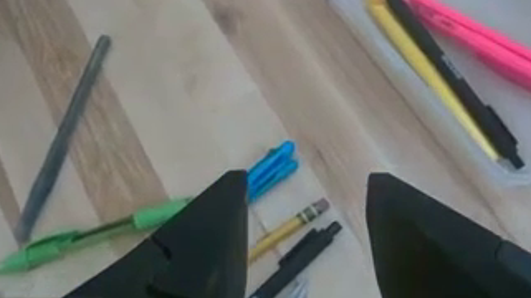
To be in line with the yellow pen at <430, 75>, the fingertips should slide ten centimetres to the right.
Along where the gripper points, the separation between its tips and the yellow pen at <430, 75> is twenty-three centimetres.
